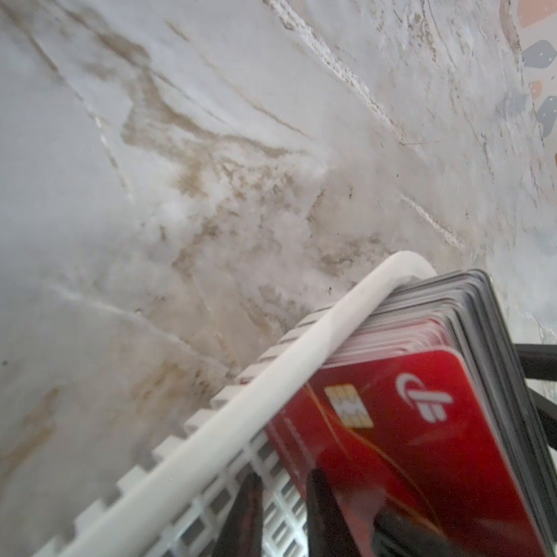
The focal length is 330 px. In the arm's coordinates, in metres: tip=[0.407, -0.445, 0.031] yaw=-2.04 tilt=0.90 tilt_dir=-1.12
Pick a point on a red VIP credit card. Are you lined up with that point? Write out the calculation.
Red VIP credit card: at (415, 395)
Where the gripper would land if lowered vertically: (274, 484)
Gap right in the picture ≈ -0.002 m
Gap up in the picture ≈ 0.026 m
Picture right, in the arm's axes = (cos(yaw), sin(yaw)) = (cos(-2.04), sin(-2.04)) = (-0.452, -0.892)
Picture up, in the arm's axes = (-sin(yaw), cos(yaw)) = (0.892, -0.452)
Move = gap right · picture right + gap up · picture up = -0.002 · (-0.452, -0.892) + 0.026 · (0.892, -0.452) = (0.024, -0.010) m
Goal = tip + move = (0.407, -0.445) + (0.024, -0.010) = (0.431, -0.455) m
Distance to move = √(0.024² + (-0.010)²) = 0.026 m
Lined up (within 0.02 m)? 0.026 ≥ 0.02, so no
